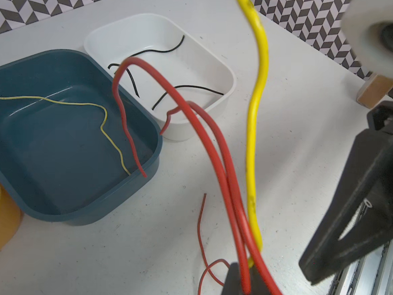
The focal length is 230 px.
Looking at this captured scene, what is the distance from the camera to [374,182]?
96 millimetres

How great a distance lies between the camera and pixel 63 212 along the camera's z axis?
34.8 cm

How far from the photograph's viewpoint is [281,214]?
350mm

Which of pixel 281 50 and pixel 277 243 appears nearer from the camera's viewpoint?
pixel 277 243

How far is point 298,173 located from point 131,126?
0.309 m

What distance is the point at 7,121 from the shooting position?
0.413 metres

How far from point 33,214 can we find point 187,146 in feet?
0.724

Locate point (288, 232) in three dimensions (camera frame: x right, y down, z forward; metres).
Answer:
(0.146, 0.126, 0.334)

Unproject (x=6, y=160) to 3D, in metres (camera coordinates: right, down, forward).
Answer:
(-0.252, 0.017, 0.364)

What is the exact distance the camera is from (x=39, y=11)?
1.859ft

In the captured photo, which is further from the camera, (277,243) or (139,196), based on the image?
(139,196)

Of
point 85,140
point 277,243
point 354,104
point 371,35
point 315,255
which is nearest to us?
point 371,35

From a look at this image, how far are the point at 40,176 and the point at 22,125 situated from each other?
9.8 centimetres

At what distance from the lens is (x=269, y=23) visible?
0.678 metres

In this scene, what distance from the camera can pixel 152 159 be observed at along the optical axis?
1.063 ft

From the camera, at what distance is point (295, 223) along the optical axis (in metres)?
0.341

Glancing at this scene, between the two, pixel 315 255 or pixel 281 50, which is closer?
pixel 315 255

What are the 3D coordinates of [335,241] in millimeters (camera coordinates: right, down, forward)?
(70, 45, 103)

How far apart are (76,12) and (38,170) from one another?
40.6 centimetres

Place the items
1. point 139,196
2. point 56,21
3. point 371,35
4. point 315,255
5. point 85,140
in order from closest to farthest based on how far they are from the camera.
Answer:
1. point 371,35
2. point 315,255
3. point 139,196
4. point 85,140
5. point 56,21

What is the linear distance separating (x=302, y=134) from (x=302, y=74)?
203 mm

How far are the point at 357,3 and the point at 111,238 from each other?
35.0 centimetres

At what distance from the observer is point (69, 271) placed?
1.020ft
